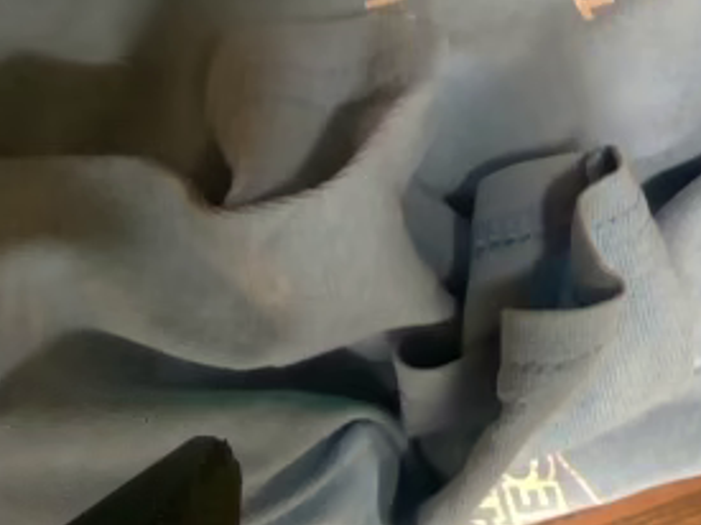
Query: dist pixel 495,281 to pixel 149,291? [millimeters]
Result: 71 mm.
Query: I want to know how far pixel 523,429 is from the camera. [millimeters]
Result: 176 mm.
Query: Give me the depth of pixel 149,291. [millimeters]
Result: 175 mm.
